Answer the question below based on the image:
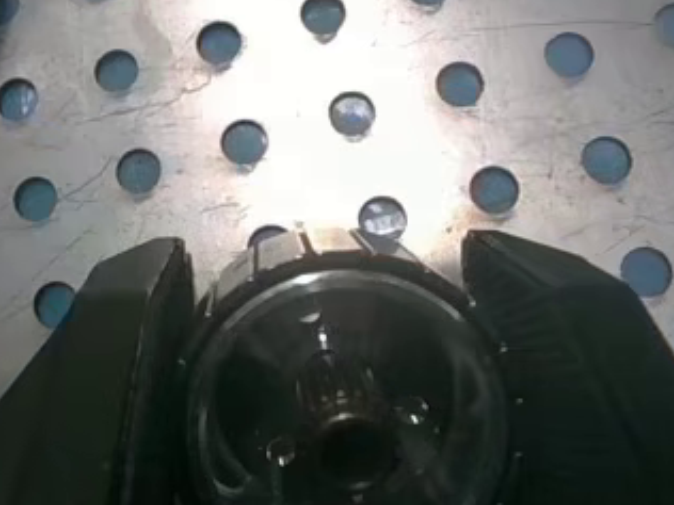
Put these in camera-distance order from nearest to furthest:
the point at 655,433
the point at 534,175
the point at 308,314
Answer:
1. the point at 655,433
2. the point at 308,314
3. the point at 534,175

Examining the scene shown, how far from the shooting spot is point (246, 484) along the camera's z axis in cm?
9.3

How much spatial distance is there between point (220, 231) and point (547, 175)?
44 mm

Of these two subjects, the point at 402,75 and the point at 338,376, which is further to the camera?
the point at 402,75

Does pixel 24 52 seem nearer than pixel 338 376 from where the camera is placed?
No

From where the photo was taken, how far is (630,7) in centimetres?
11.6

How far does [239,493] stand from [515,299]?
38 millimetres

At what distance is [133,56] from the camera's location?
11.7 cm

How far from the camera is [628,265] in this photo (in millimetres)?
111

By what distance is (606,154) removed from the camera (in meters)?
0.114

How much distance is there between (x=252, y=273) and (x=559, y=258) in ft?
0.122

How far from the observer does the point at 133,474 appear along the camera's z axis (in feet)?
0.225

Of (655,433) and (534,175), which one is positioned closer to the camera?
(655,433)

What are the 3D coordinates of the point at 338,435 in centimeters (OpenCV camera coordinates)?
(0.0, 1.9, 8.9)

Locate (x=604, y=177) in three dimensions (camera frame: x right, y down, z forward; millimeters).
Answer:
(35, -10, 114)

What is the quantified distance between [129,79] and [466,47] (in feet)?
0.156

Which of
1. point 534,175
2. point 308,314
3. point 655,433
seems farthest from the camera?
point 534,175

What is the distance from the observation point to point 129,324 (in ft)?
0.274

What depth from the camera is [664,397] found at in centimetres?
7.6

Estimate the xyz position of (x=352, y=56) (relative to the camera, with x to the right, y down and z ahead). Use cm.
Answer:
(0.2, -2.7, 11.6)

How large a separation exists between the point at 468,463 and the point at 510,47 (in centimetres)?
5.6

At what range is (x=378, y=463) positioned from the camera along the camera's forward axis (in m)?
0.091

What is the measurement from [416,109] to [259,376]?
0.144 feet
